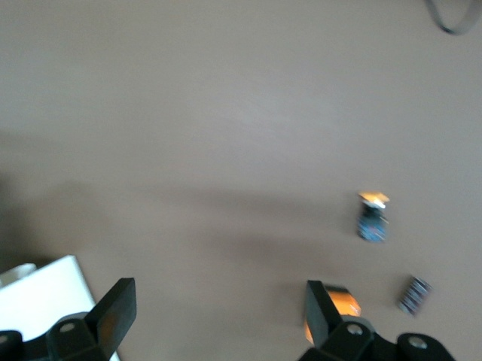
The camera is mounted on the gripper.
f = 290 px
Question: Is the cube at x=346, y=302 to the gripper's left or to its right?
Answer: right

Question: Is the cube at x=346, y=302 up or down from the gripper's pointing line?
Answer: down

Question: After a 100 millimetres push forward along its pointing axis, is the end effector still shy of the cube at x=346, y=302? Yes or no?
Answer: yes

